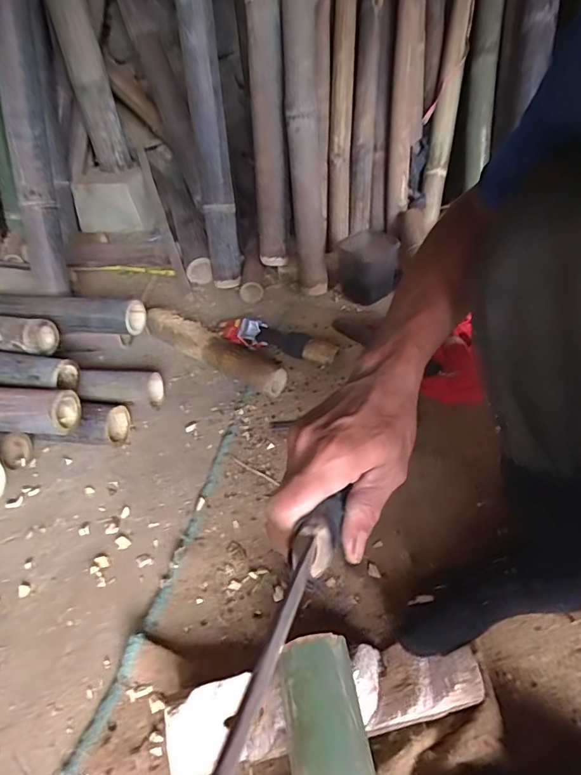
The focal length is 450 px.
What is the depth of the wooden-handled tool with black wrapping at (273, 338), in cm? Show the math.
Edge pixels: (219, 324), (335, 357)
Actual span ~ 24.5 cm
Span in pixels = sqrt((335 - 219)**2 + (357 - 324)**2) = 121 px
Depth = focal length * actual span / span in pixels = 450 * 24.5 / 121 = 91.1 cm
